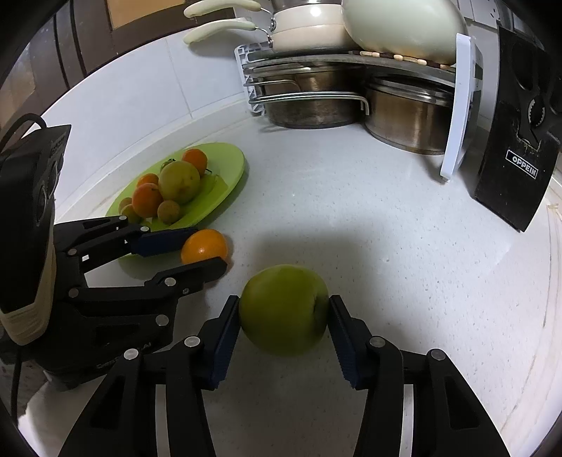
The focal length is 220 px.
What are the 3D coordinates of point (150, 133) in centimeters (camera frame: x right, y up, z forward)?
(-26.2, 21.2, 32.6)

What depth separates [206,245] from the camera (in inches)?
5.86

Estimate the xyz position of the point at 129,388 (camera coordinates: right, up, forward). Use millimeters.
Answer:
(-50, -47, 43)

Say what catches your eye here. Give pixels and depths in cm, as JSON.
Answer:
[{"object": "orange", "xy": [206, 246], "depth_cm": 14.9}, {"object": "plate", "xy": [228, 165], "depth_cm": 24.7}]

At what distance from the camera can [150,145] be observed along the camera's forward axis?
0.328 m

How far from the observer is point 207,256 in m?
0.148

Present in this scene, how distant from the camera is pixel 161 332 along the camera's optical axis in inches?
3.34

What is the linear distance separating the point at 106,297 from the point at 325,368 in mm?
127

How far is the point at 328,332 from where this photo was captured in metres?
0.122

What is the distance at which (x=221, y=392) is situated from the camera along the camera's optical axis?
10.6 cm

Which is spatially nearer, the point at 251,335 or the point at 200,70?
the point at 251,335

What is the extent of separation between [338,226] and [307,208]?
3.5 cm

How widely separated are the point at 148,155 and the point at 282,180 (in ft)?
0.977

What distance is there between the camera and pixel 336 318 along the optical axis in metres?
0.094

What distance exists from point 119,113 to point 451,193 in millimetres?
528

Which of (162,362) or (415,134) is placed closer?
(162,362)

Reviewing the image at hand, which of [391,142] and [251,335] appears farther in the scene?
[391,142]

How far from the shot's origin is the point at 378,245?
158 millimetres
